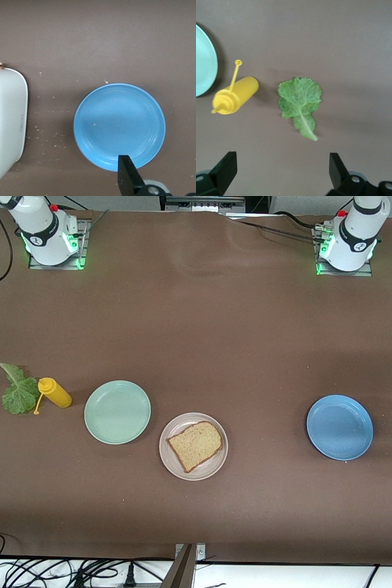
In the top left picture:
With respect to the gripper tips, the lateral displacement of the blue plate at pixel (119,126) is 4.9 inches to the right.
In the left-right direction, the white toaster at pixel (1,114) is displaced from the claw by 4.2 inches to the left.
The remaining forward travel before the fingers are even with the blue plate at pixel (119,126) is 12.3 inches.
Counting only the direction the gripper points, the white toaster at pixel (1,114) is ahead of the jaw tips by 7.7 inches.
